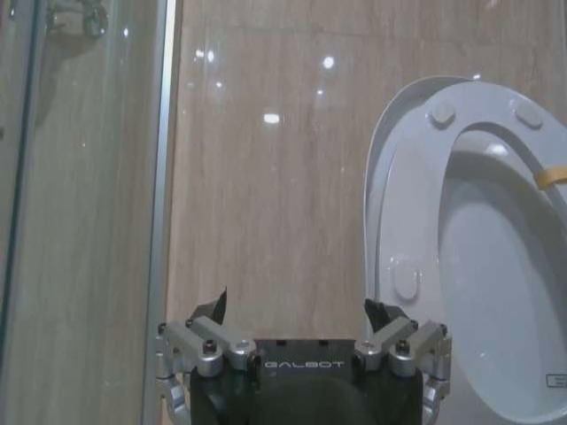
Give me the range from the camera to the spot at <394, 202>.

39.1 cm

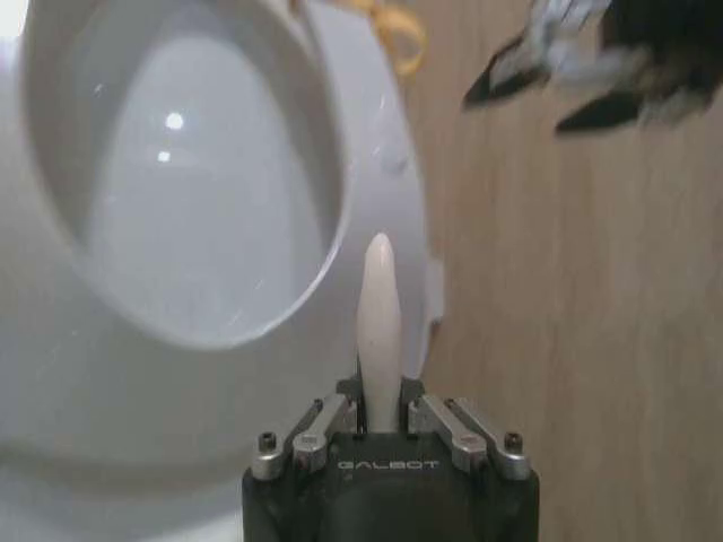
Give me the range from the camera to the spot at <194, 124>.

31.9 cm

